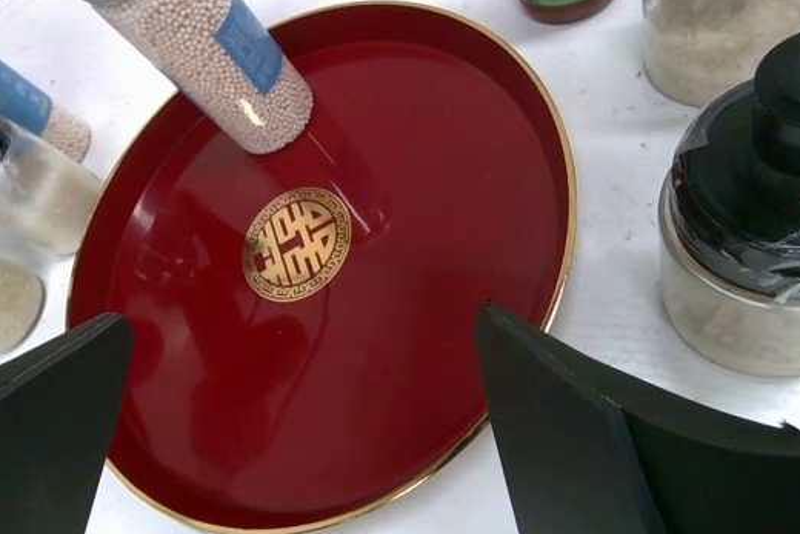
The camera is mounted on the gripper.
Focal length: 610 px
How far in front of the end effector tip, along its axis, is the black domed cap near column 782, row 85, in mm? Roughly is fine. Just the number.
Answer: 24
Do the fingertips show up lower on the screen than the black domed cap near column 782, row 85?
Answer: yes
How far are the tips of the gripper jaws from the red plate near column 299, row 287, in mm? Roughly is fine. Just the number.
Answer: 178
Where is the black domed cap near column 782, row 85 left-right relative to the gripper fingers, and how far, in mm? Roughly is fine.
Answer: 102 right
